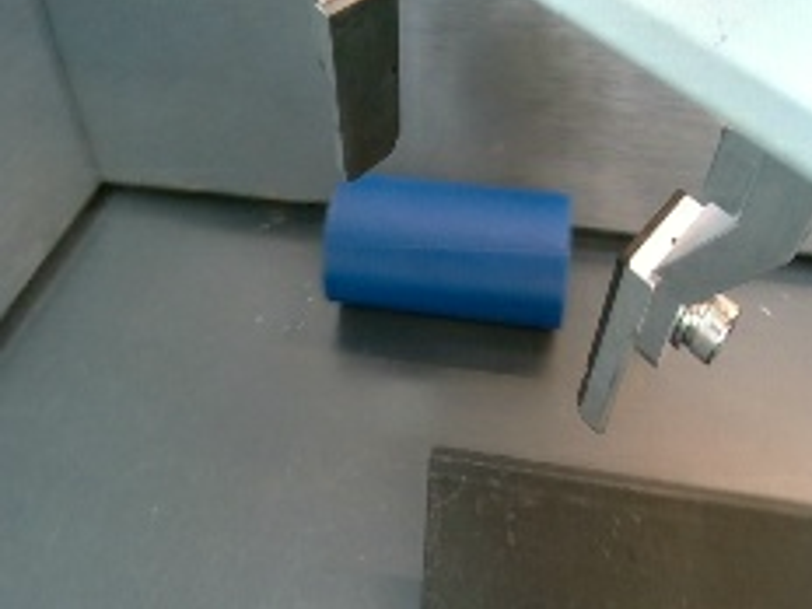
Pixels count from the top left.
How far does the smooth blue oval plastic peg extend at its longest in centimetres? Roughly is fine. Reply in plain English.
The overall length of the smooth blue oval plastic peg works out to 10 centimetres.
